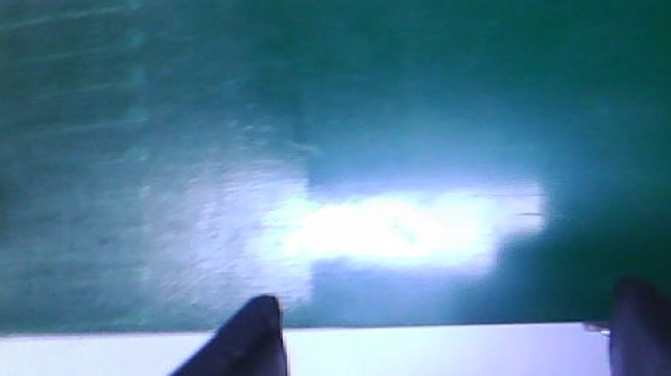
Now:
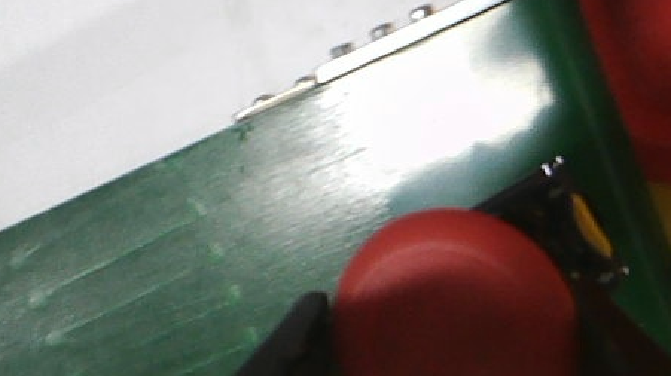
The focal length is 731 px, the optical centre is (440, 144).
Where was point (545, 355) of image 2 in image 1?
moved
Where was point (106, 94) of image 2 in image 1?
out of view
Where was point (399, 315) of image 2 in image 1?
moved
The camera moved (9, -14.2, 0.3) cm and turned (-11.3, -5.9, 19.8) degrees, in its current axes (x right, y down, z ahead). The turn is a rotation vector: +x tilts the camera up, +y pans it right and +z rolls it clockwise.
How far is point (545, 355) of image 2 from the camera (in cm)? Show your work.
Same point in image 1: it moved, so can't triangulate
Depth by eye ≈ 10.3 cm
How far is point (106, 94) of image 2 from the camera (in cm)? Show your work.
Same point in image 1: out of view, so can't triangulate
Depth by eye ≈ 32.4 cm
